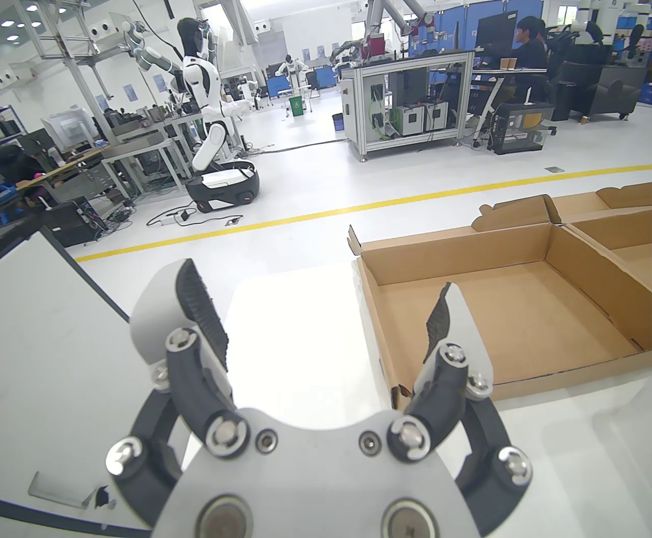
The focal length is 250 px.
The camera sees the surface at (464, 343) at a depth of 0.088 m.
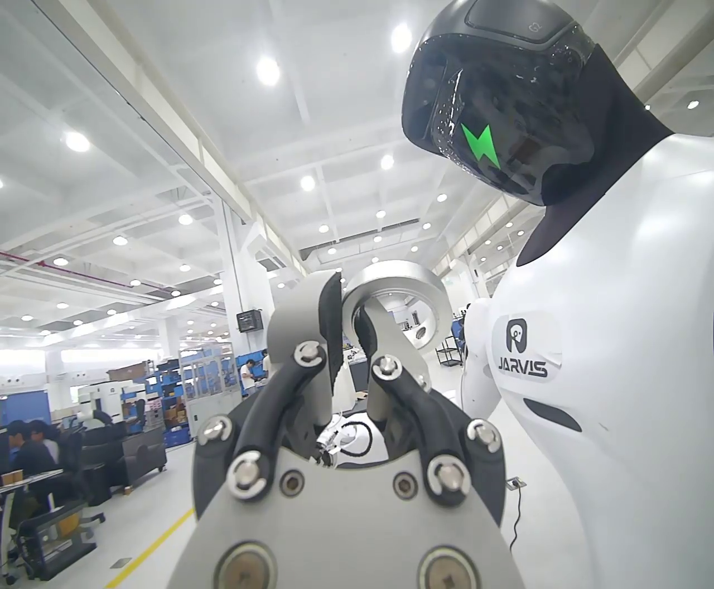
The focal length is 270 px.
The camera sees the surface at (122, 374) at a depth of 5.976 m.
